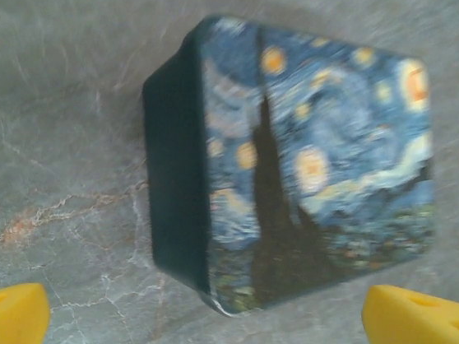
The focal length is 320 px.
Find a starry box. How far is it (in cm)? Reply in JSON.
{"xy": [289, 137], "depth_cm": 15.2}
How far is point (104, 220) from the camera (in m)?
0.18
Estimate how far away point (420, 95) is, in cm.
20.8
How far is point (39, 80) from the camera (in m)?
0.17
